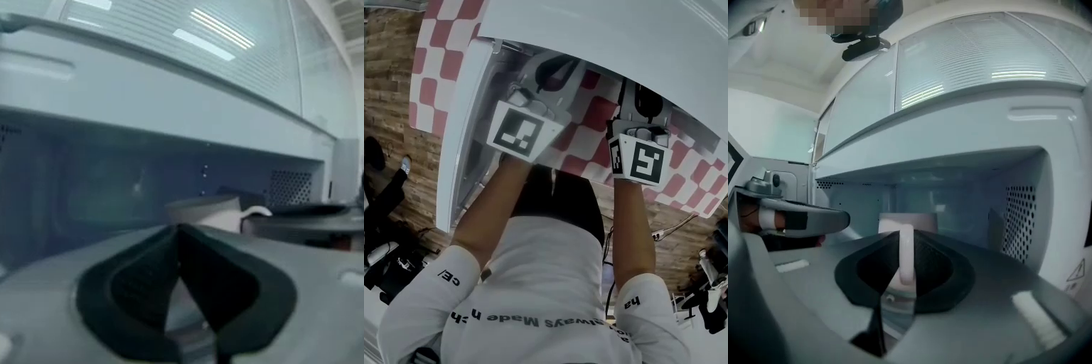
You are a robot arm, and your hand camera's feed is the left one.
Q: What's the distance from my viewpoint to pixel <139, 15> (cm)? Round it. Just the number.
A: 37
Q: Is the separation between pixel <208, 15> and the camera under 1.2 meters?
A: Yes.
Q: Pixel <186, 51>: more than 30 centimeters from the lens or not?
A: Yes.
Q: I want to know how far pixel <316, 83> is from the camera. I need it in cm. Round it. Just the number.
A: 108
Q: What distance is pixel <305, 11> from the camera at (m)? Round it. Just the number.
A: 1.01
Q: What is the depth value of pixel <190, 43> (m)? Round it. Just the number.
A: 0.48
